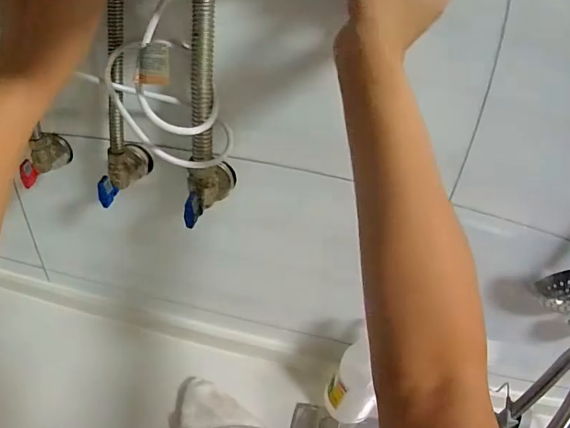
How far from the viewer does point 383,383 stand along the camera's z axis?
278 millimetres

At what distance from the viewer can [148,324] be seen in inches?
27.95

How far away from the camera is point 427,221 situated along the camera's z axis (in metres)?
0.268

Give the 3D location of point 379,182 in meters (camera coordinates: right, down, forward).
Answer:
(0.061, -0.020, 0.277)

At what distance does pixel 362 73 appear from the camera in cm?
27.2

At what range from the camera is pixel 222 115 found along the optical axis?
18.10 inches

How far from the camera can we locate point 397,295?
0.880 ft

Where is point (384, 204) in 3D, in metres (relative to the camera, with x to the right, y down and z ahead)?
(0.063, -0.006, 0.275)

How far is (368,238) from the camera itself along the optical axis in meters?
0.293

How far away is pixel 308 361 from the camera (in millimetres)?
711

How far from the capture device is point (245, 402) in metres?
0.769
